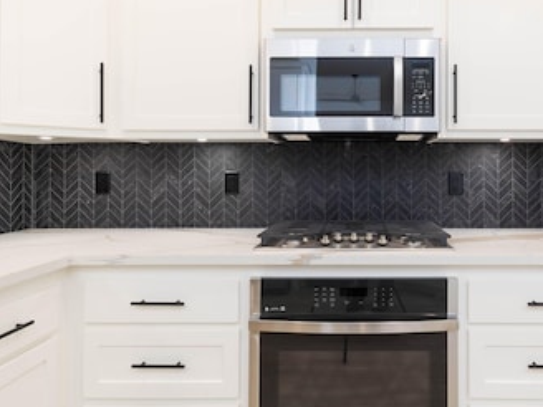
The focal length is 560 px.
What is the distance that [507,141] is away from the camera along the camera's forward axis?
247 cm

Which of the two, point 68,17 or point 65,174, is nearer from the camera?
point 68,17

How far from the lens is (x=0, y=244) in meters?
2.43

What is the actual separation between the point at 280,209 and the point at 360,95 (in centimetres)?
78

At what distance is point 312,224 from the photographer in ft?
8.53

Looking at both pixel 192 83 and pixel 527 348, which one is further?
pixel 192 83

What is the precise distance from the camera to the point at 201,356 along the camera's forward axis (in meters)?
2.06

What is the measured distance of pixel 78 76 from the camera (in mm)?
2397

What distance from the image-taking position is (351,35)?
2.24 meters

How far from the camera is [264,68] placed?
2.30 metres

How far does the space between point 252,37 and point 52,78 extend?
788 mm

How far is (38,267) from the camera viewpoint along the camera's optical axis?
6.25 feet

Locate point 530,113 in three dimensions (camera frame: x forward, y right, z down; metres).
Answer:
(2.18, 1.07, -0.38)

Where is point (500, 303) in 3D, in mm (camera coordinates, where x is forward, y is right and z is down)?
(1886, 808, 355)

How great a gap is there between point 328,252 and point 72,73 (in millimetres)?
1265

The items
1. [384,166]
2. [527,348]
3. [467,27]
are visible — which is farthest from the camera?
[384,166]

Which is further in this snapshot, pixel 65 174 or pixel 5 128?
pixel 65 174

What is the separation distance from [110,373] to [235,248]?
60cm

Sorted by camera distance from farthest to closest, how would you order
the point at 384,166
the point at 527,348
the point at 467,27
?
the point at 384,166 → the point at 467,27 → the point at 527,348

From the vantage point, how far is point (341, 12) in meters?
2.23

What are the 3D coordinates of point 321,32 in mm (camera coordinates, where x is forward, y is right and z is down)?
(2258, 209, -695)

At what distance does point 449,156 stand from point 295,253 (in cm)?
107

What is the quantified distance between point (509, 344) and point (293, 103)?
1.21 m
